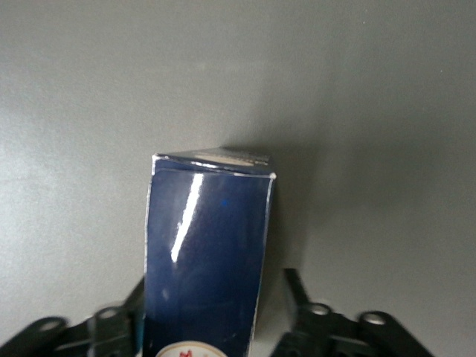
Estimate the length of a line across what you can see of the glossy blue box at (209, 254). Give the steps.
Physical span ≈ 3.8 cm
Endpoints: (147, 249), (262, 260)
Span in pixels = sqrt((262 - 147)^2 + (260 - 249)^2) = 116 px
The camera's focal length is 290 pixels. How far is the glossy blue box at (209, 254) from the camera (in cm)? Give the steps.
Distance from the camera = focal length * physical span / span in pixels = 290 * 3.8 / 116 = 9.5 cm
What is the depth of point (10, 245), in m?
0.24
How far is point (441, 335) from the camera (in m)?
0.22
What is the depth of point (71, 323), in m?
0.24
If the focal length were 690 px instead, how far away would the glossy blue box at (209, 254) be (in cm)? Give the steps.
Distance from the camera = focal length * physical span / span in pixels = 690 * 3.8 / 116 = 22.6 cm
